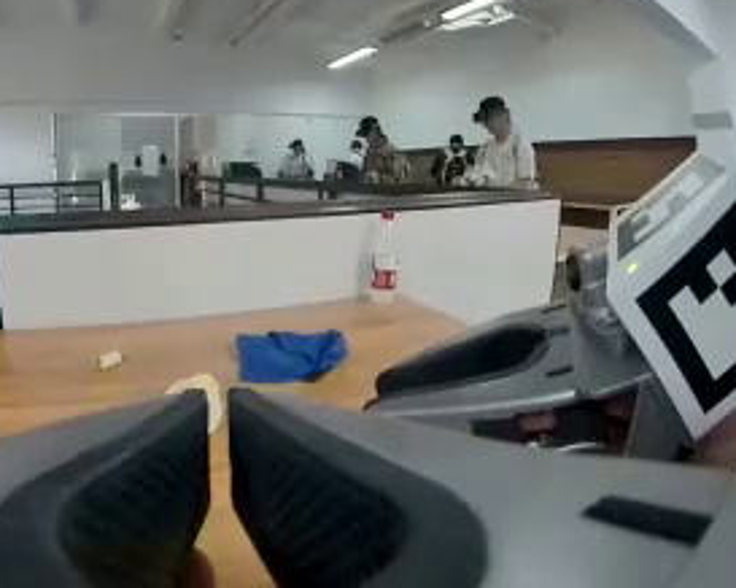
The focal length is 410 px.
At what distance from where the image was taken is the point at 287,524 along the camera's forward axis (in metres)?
0.096

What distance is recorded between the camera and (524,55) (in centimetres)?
461.5

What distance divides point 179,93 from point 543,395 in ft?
18.579

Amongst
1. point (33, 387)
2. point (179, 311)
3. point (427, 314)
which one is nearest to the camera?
point (33, 387)

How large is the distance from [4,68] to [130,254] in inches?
208.64

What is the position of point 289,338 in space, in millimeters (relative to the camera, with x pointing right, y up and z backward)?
(-131, -80, -714)

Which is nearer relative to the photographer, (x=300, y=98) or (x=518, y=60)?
(x=518, y=60)

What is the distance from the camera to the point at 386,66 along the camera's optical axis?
5.580 metres

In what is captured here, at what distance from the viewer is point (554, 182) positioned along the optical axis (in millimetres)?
4856

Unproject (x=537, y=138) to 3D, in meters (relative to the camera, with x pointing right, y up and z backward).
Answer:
(2.116, 1.729, -4.834)

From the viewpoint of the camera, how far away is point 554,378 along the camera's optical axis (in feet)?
0.579

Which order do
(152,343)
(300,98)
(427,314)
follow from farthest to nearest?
(300,98)
(427,314)
(152,343)

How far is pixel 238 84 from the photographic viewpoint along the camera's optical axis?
4898mm

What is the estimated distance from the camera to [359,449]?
0.280 feet

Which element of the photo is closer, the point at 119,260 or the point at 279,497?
the point at 279,497

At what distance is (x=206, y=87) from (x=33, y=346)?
523.4 cm

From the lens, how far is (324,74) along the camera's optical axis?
5.452m

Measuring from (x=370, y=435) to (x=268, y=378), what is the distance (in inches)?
22.38

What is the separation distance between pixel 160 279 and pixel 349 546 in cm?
80.6

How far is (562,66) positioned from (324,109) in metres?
3.166

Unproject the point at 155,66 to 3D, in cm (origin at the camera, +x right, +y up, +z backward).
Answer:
(-264.0, 297.8, -423.1)

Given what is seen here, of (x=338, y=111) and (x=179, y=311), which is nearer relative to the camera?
(x=179, y=311)

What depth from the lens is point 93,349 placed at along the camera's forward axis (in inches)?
24.45
